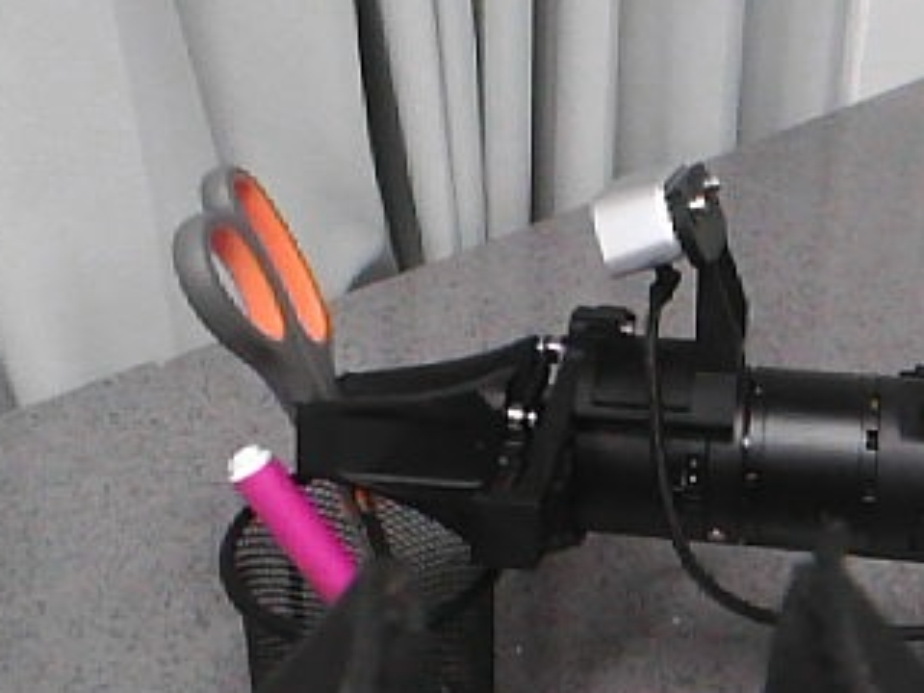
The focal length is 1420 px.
**From where this photo was taken, how far away is the scissors?
a. 16.2 inches b. 41.1 inches c. 10.1 inches d. 25.8 inches**
a. 16.2 inches

**Check the length of the scissors.
a. 1.5 inches b. 2.8 inches c. 5.2 inches d. 9.8 inches**
b. 2.8 inches

